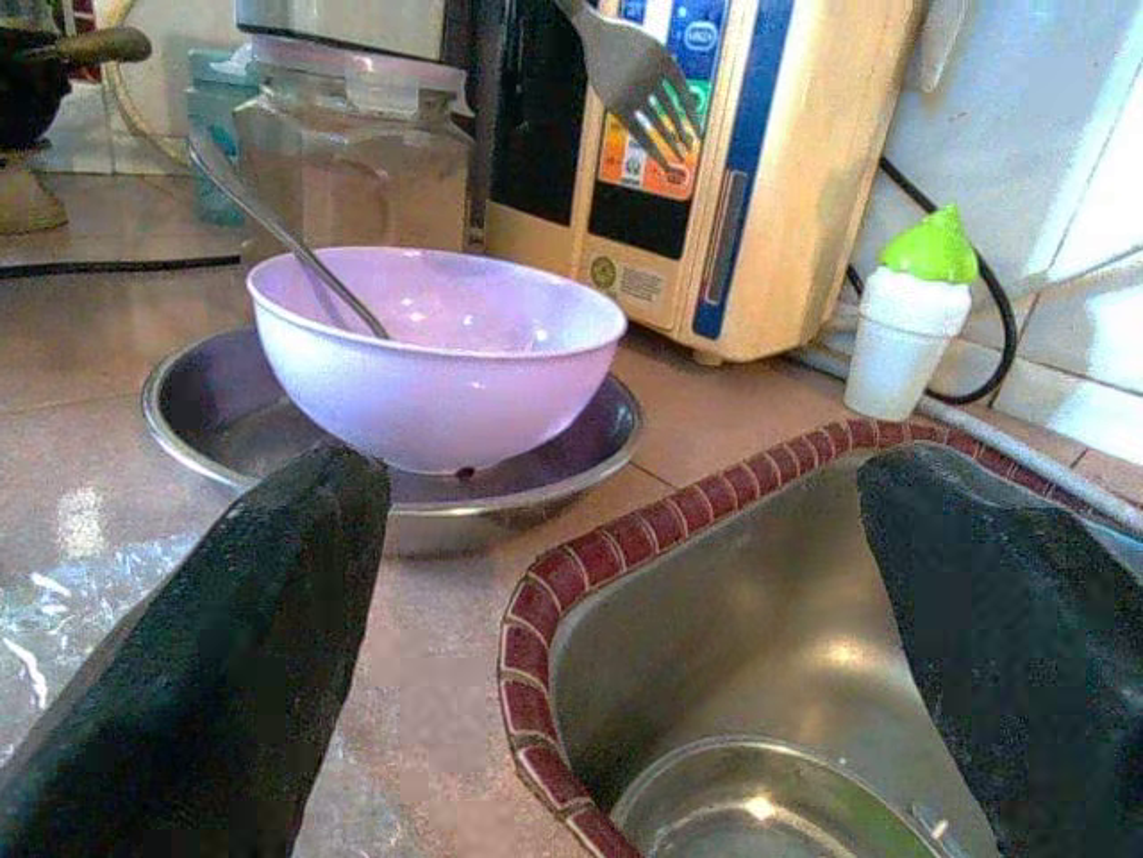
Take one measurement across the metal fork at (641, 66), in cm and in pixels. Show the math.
Real span ≈ 2.4 cm
Edges: (598, 96), (666, 50)
Span in the image = √((666 - 598)² + (96 - 50)²) = 82 px
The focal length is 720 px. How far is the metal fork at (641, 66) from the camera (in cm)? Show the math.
Distance = focal length · real span / span in the image = 720 · 2.4 / 82 = 21.1 cm
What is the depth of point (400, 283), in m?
0.33
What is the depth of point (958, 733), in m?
0.08
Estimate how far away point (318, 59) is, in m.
0.38
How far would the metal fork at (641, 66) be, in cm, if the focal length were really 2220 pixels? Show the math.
Distance = focal length · real span / span in the image = 2220 · 2.4 / 82 = 65.0 cm
